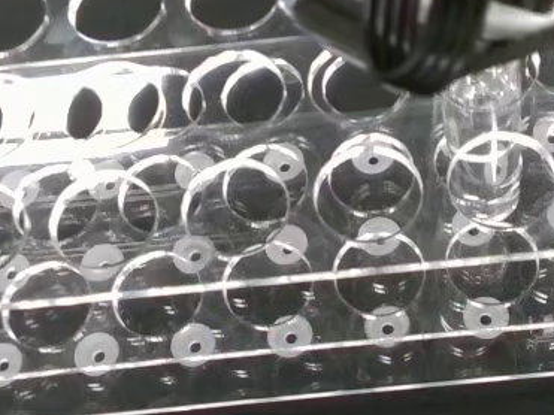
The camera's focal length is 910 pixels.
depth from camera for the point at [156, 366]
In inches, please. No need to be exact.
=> 9in
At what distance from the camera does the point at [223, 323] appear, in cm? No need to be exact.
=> 23cm
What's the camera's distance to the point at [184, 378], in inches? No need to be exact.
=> 9in
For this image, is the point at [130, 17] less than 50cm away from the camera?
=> yep
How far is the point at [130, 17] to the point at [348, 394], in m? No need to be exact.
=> 0.11m
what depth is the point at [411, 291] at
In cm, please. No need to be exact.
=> 22cm
